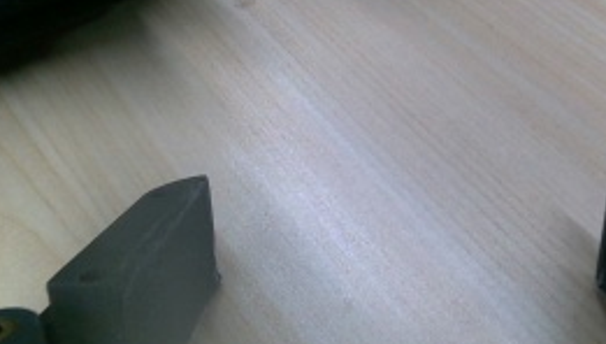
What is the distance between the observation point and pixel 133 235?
7.2cm

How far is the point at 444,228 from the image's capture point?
103 mm

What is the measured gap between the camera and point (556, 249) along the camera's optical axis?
0.319 feet

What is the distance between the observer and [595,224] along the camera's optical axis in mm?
99

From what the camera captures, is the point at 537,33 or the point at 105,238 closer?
the point at 105,238

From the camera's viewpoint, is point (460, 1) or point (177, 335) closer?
point (177, 335)

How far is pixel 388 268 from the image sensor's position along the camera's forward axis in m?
0.100

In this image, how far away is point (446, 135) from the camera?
114 mm

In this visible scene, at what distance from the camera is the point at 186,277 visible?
80 mm

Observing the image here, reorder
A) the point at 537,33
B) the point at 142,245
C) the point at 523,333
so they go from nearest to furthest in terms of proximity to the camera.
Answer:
the point at 142,245, the point at 523,333, the point at 537,33

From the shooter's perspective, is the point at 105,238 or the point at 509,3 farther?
the point at 509,3

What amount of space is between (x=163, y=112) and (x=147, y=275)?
6.6 centimetres

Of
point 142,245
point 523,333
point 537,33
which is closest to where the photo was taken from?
point 142,245

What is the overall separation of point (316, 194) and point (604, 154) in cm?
6.5

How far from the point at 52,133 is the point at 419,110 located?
0.087 m

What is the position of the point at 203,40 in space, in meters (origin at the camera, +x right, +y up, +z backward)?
(-0.026, 0.035, -0.137)

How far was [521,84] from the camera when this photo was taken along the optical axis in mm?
118

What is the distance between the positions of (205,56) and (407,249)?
72 mm

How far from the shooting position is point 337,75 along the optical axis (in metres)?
0.126

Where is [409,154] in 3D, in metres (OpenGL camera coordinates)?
(0.024, 0.004, -0.112)

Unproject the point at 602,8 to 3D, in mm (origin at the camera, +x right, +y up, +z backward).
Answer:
(81, 44, -128)

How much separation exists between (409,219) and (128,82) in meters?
0.078

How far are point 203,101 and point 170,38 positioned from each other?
24mm
